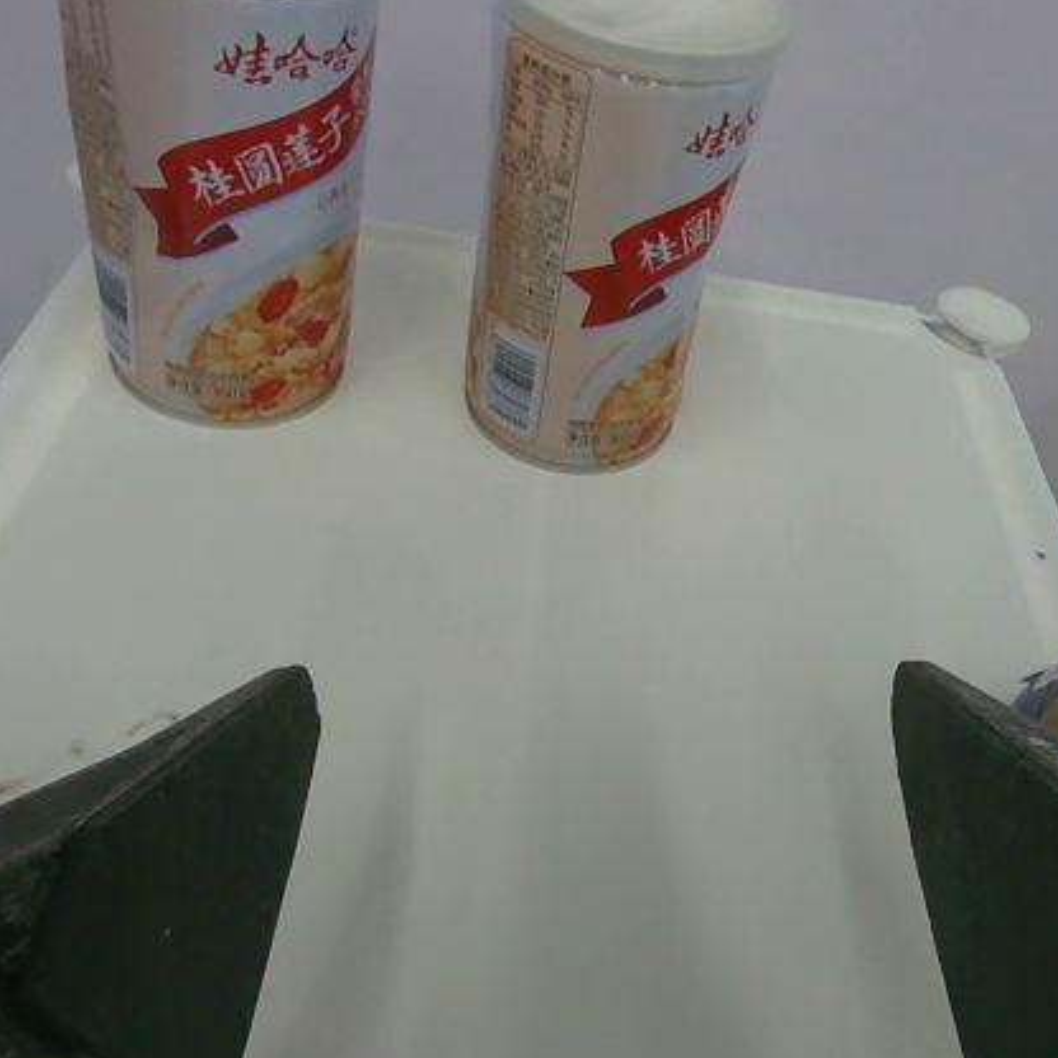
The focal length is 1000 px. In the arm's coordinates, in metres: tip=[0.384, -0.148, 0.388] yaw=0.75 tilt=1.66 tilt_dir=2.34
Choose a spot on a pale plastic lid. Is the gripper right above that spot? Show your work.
Pale plastic lid: at (665, 13)
Spot straight below the gripper: (532, 895)
Gap right in the picture: about 0.002 m
Gap up in the picture: about 0.132 m
Picture right, in the arm's axes = (cos(yaw), sin(yaw)) = (cos(0.75), sin(0.75)) = (0.732, 0.682)
Picture up, in the arm's axes = (-sin(yaw), cos(yaw)) = (-0.682, 0.732)
Move = gap right * picture right + gap up * picture up = 0.002 * (0.732, 0.682) + 0.132 * (-0.682, 0.732) = (-0.089, 0.098) m
Goal = tip + move = (0.384, -0.148) + (-0.089, 0.098) = (0.295, -0.050) m
Length of the move = sqrt((-0.089)^2 + 0.098^2) = 0.132 m
Lined up (within 0.02 m)? 0.132 >= 0.02, so no
